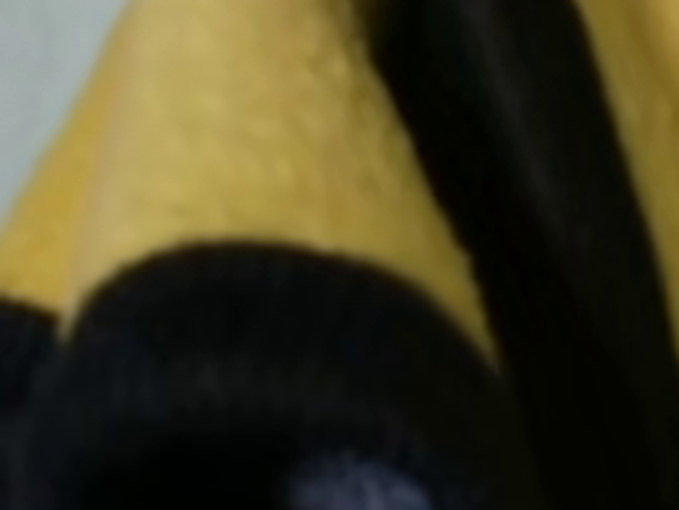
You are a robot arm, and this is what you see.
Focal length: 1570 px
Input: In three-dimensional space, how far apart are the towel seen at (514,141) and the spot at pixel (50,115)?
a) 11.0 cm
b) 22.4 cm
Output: a) 11.0 cm
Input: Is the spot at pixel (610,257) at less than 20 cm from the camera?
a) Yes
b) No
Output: a) Yes
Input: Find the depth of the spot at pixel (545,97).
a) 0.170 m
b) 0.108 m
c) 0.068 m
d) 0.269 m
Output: b) 0.108 m
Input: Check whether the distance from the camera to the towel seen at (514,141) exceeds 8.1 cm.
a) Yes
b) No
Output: a) Yes
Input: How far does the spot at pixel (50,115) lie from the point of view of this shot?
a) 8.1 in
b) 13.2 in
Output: a) 8.1 in
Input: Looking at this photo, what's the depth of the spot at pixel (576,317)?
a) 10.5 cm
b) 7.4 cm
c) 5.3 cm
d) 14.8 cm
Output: a) 10.5 cm
